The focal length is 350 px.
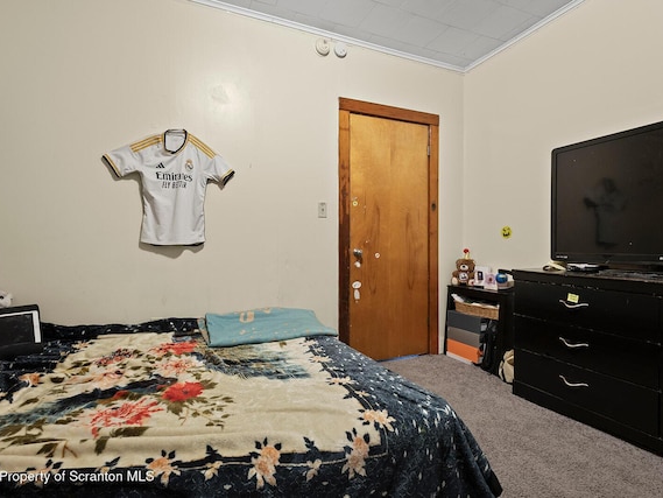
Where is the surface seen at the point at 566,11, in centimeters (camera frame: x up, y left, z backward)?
(162, -160, -243)

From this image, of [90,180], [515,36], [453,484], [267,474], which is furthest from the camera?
[515,36]

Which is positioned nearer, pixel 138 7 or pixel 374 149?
pixel 138 7

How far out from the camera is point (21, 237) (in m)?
1.91

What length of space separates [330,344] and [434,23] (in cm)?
240

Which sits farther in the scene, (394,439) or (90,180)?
(90,180)

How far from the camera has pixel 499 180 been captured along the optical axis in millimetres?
2967

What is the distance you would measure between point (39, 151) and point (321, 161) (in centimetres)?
172

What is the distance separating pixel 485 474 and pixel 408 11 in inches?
106

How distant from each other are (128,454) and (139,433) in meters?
0.08

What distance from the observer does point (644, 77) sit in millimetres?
2078

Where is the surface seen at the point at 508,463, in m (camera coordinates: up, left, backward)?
(-0.98, -0.80, -1.62)

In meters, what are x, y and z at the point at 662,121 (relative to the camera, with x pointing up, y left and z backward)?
(0.65, -1.70, -1.84)

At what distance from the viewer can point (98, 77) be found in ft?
6.72

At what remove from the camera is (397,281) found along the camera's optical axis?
301cm

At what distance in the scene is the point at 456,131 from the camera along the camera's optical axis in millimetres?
3261

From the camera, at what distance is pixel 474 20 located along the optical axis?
2563mm

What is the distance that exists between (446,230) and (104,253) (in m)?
2.68

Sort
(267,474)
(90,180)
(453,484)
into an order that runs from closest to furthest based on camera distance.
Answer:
(267,474)
(453,484)
(90,180)

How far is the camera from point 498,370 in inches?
104

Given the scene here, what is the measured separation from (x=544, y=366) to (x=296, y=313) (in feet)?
5.03

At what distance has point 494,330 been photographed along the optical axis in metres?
2.68

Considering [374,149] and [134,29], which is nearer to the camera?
[134,29]
